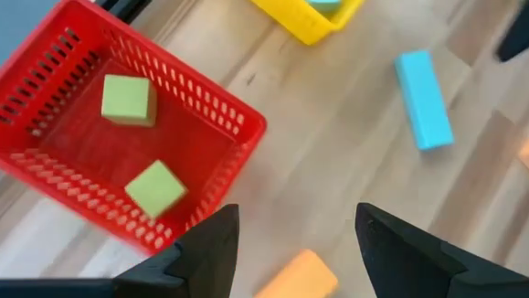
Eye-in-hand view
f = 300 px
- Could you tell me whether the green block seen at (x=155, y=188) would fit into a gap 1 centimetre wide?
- No
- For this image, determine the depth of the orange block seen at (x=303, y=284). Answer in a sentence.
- In this image, the depth of the orange block seen at (x=303, y=284) is roughly 22.2 centimetres.
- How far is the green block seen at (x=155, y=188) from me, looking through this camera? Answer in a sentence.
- From the lens, the green block seen at (x=155, y=188) is about 20.7 centimetres away.
